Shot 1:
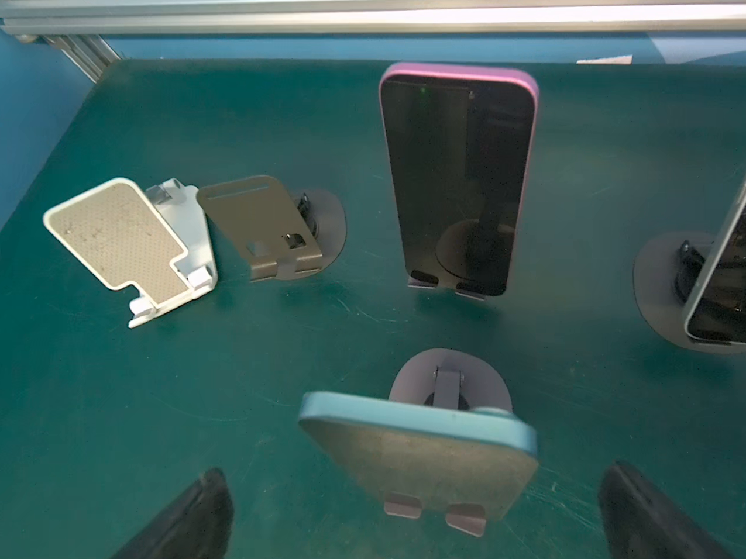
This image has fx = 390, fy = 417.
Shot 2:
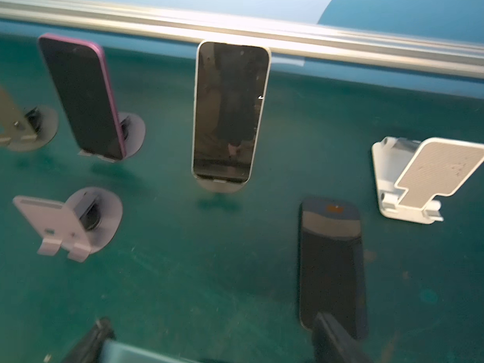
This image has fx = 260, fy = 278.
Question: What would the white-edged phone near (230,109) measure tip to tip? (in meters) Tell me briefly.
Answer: It comes to about 0.177 m.

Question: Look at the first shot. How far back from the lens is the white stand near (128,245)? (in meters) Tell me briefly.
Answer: 0.290 m or so.

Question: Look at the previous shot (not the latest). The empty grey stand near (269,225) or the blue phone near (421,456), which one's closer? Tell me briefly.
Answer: The blue phone.

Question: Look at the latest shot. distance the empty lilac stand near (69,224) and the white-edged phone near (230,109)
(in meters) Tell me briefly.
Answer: The distance is about 0.199 m.

